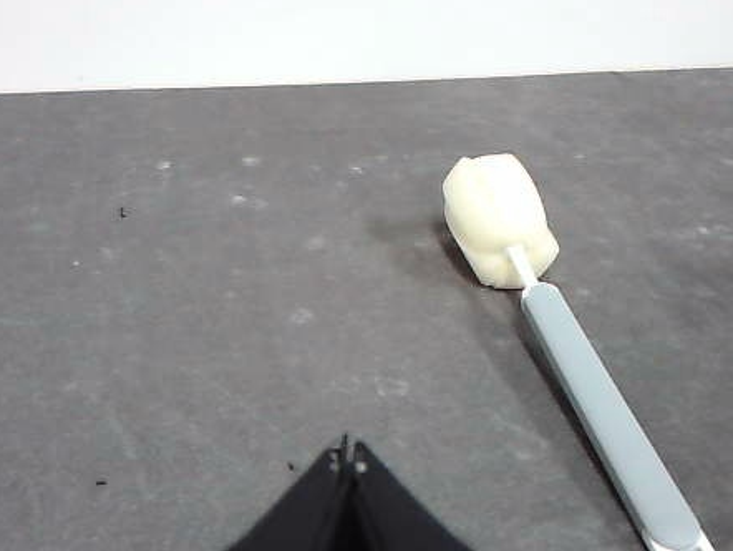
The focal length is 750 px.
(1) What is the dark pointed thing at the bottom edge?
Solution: It looks like the tip of the gripper.
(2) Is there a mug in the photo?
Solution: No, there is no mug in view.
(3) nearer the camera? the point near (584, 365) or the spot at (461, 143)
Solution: The point near (584, 365)
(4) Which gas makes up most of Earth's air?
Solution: Nitrogen
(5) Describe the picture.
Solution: A utensil with a grey handle and a pale cream lump on its end lies on a scuffed dark grey surface, with a dark gripper tip at the bottom edge.
